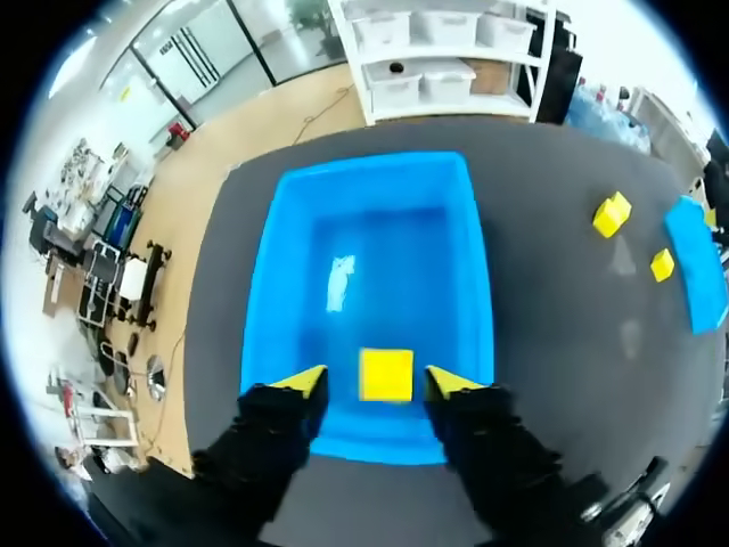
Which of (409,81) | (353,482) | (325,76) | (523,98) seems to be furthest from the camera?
(325,76)

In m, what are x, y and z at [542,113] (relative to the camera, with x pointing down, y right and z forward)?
(-1.185, 1.198, 1.089)

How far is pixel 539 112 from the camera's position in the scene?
109.2cm

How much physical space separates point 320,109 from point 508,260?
81.05 inches

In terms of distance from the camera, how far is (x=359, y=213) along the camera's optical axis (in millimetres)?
254

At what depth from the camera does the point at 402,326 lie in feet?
0.682

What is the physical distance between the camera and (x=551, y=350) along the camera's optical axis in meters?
0.175

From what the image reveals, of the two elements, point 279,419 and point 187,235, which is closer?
point 279,419

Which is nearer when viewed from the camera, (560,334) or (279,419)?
(279,419)

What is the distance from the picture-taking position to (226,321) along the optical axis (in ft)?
0.794

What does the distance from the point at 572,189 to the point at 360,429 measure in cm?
37.5

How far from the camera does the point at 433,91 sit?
1.065m

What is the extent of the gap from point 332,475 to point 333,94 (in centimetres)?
241.8

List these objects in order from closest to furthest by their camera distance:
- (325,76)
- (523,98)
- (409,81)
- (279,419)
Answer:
(279,419), (409,81), (523,98), (325,76)

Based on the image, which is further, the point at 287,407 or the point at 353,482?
the point at 353,482

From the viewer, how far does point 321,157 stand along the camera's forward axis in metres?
0.305

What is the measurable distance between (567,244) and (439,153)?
0.177 m

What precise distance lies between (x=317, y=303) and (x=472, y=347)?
0.149 metres

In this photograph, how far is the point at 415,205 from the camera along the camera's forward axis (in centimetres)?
23.8

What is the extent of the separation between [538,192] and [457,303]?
0.603ft

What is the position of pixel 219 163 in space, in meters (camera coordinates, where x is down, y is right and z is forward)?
(-1.070, -1.453, 1.694)

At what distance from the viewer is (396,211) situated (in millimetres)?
246

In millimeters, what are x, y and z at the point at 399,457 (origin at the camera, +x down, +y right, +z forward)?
(105, 14, 112)
